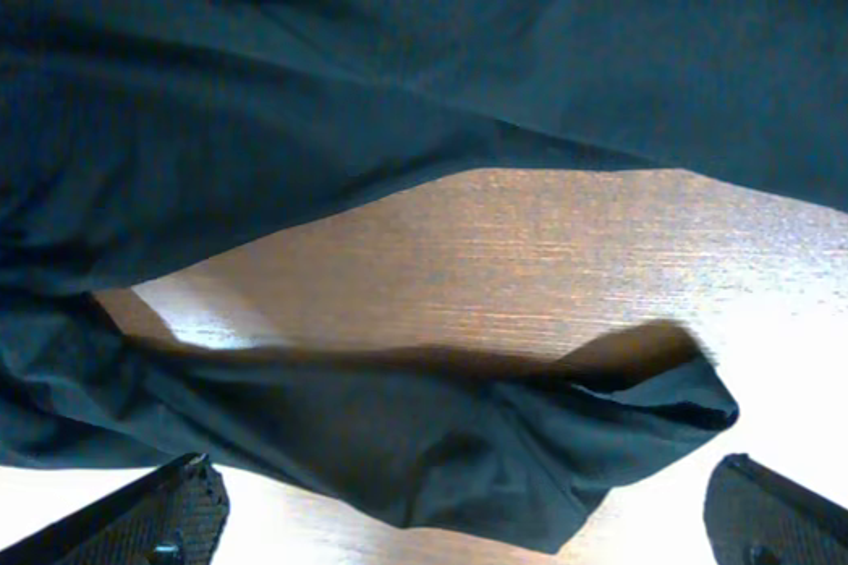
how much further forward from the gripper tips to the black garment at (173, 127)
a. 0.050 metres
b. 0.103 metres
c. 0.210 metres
c
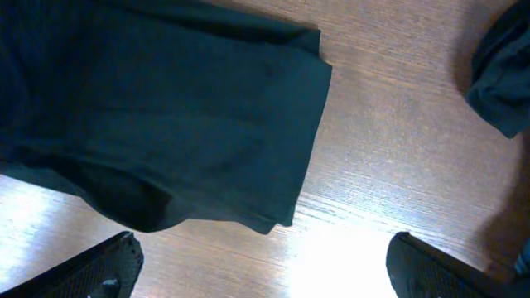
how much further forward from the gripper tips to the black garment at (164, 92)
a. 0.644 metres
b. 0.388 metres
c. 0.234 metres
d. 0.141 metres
c
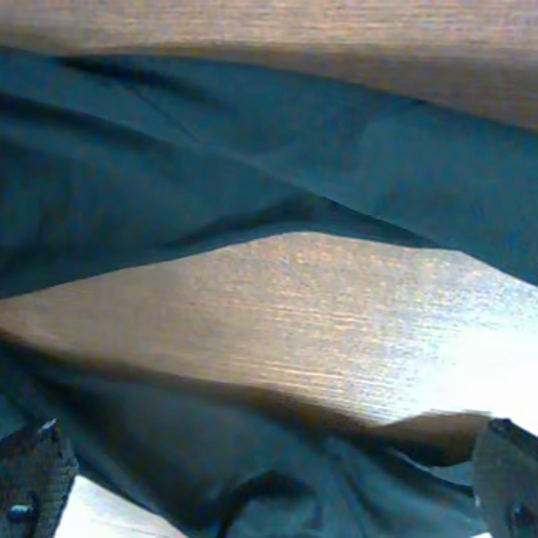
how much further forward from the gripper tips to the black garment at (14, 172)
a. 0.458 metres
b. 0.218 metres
b
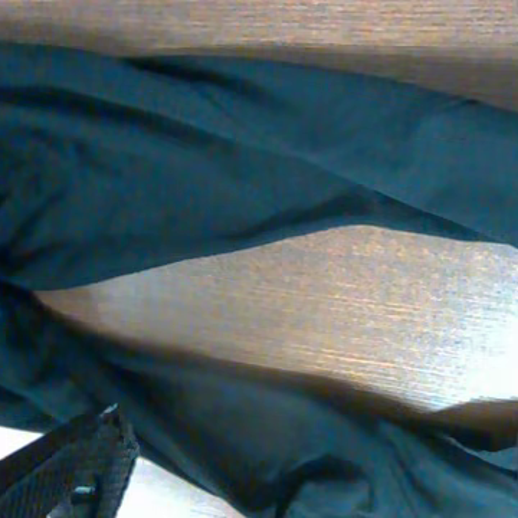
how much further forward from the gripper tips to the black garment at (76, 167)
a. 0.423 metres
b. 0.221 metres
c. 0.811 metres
b
